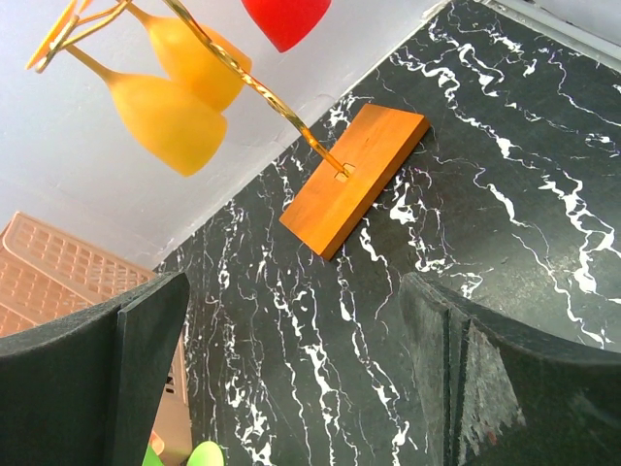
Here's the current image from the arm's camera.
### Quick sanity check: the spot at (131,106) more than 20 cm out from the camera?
Yes.

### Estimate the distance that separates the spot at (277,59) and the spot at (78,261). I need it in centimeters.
Straight line: 44.0 cm.

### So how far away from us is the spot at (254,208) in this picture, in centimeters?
Around 66.1 cm.

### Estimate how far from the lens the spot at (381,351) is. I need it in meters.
That's 0.374 m.

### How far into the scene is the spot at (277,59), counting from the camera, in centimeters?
61.6 cm, roughly.

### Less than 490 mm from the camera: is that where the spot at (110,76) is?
Yes.

